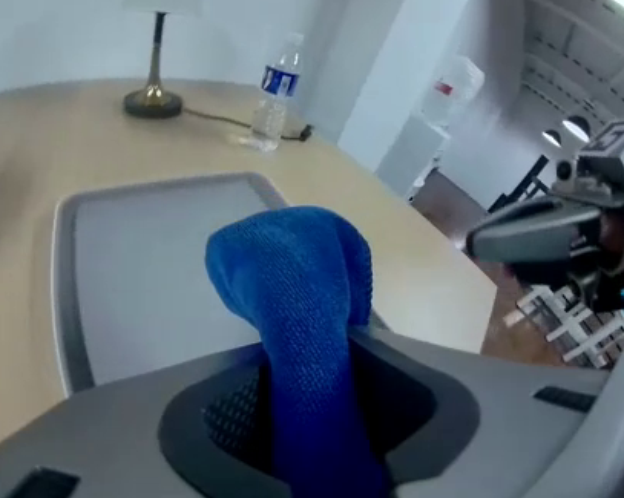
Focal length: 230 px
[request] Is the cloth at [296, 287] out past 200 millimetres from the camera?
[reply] nope
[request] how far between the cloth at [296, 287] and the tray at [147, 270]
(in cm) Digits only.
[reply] 17.5
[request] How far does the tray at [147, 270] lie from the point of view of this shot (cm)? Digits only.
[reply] 19.0
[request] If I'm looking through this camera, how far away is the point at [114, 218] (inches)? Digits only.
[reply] 7.9
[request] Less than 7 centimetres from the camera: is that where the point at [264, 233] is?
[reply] nope
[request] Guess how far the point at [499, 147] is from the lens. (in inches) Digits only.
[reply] 119.2
